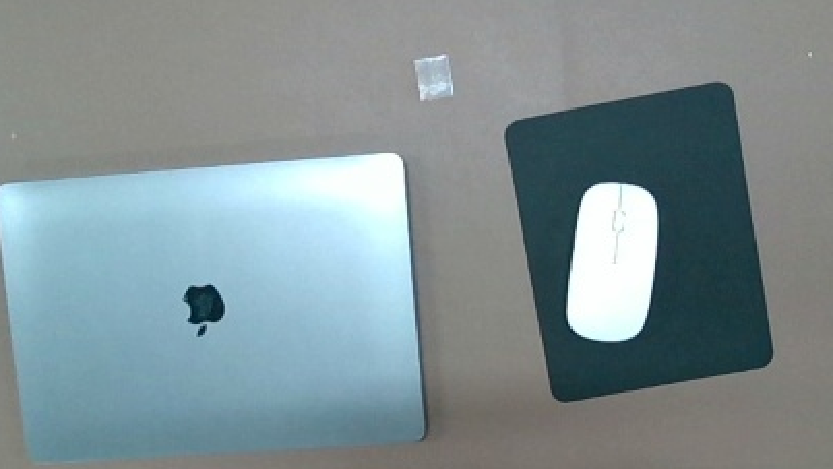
bigger irl: the silver laptop or the white mouse?
Options: the white mouse | the silver laptop
the silver laptop

Given that the silver laptop won't move, must the white mouse go left or right to reach it?
Options: right | left
left

